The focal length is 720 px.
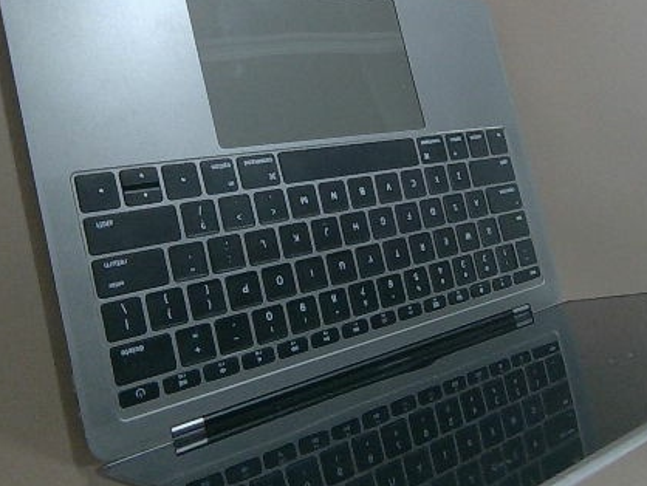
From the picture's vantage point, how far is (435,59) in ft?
1.453

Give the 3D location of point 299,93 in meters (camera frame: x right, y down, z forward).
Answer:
(-0.013, -0.080, 0.384)

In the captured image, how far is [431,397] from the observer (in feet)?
0.998

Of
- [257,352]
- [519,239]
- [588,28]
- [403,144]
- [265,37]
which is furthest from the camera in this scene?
[588,28]

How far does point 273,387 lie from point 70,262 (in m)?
0.108

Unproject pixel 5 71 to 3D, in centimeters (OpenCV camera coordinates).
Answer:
(-13.6, -7.4, 31.6)

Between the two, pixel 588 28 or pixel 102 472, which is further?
pixel 588 28

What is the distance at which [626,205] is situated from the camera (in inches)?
21.14

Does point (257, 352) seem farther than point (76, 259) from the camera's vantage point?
Yes

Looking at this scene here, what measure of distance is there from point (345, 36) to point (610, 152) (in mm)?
252

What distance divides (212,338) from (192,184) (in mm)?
72

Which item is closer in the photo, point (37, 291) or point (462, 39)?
point (37, 291)

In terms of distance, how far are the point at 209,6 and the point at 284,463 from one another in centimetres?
22.8

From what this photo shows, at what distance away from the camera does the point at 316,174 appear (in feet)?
1.248

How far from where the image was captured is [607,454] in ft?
0.641

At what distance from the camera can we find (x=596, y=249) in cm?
50.9

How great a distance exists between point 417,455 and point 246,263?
5.94 inches

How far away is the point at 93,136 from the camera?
32.4 centimetres

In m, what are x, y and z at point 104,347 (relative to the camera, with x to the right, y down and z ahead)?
(-0.091, 0.043, 0.312)

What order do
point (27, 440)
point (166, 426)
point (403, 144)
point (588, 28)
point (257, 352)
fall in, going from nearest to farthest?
point (27, 440)
point (166, 426)
point (257, 352)
point (403, 144)
point (588, 28)

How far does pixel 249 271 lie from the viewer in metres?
0.351

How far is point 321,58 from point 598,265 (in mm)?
258

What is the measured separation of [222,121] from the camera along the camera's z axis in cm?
35.7
